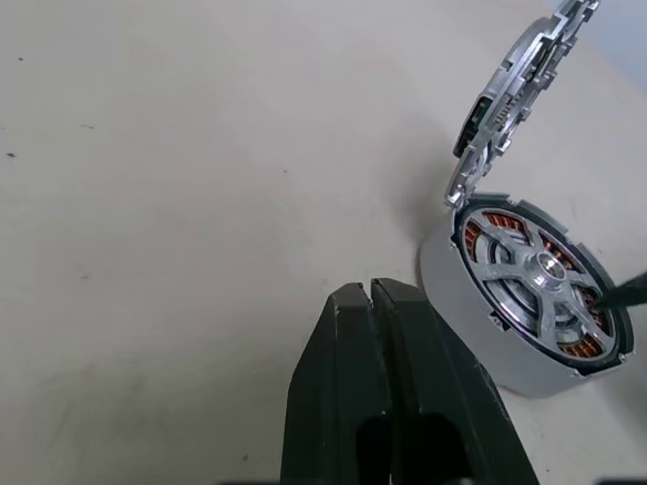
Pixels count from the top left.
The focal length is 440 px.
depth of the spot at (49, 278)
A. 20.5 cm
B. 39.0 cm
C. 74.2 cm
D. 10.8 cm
D.
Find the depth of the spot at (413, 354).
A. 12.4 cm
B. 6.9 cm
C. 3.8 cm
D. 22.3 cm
B.
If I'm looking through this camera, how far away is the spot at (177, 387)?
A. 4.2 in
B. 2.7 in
A.
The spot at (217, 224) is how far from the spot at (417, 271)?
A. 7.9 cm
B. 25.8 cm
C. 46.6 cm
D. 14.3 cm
A.
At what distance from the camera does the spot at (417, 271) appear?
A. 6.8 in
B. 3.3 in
A.
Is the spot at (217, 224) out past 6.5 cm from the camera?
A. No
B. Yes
B.
